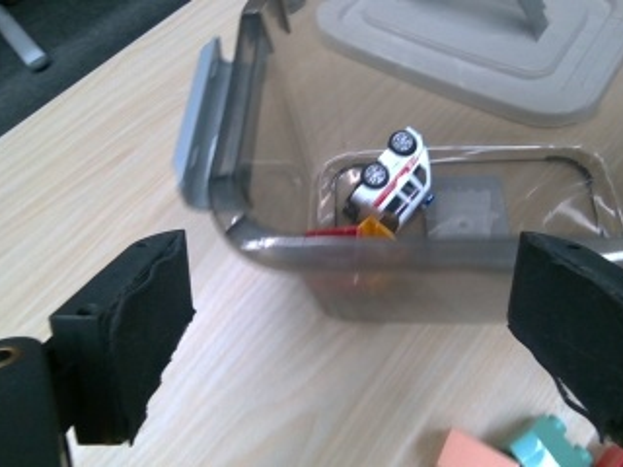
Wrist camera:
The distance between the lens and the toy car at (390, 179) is 24.8 centimeters.
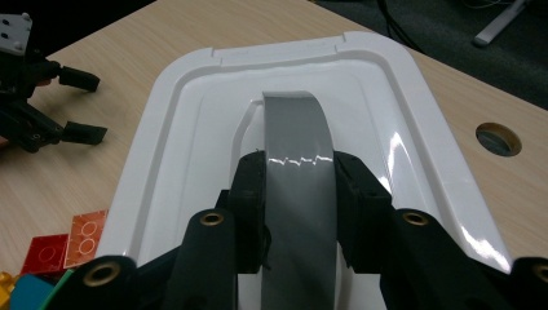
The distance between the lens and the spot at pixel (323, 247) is 8.5 centimeters.
